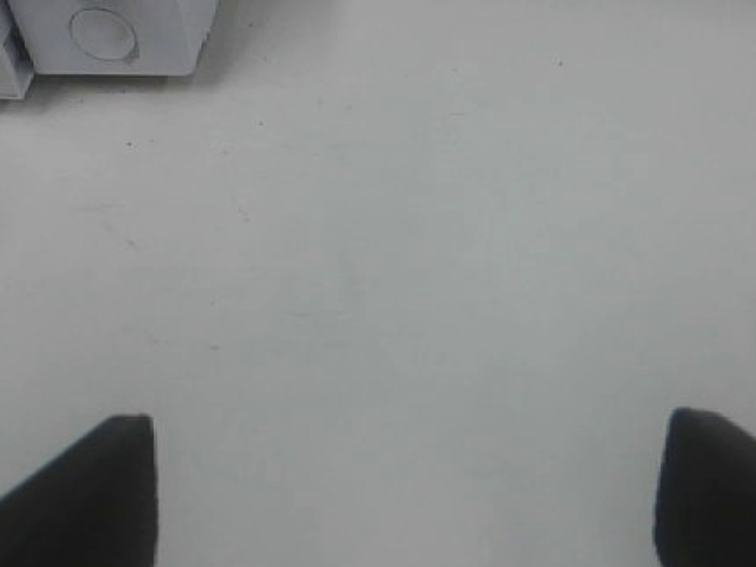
To line the gripper up with the round button at (103, 34), it needs to move 16.1cm to the left.
The remaining forward travel before the fingers are even with the round button at (103, 34) is 40.8cm.
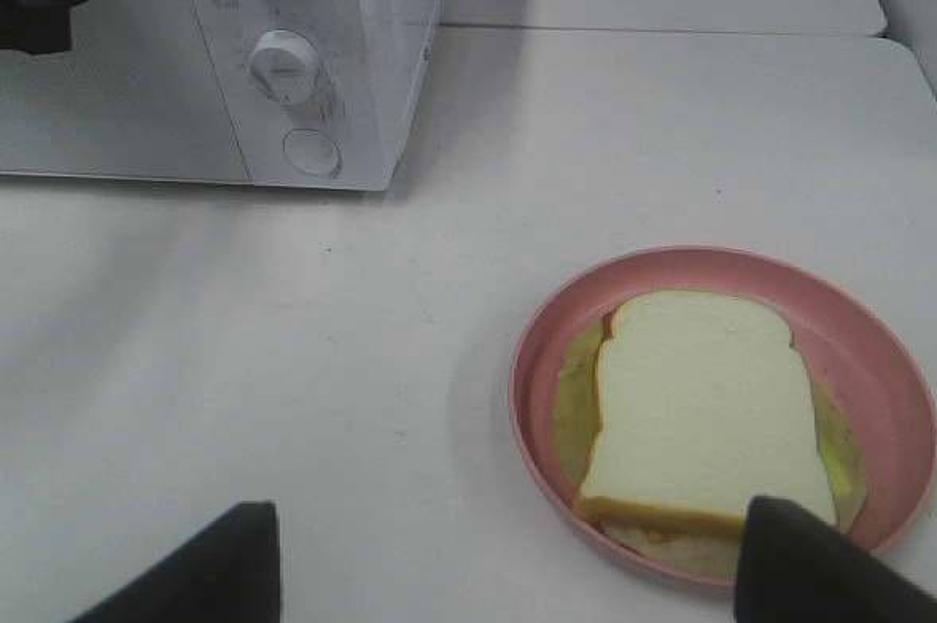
To line the gripper up with the pink plate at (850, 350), it needs to move 19.3cm to the right.
The remaining forward travel before the fingers are even with the round button at (309, 150) is 41.6cm.
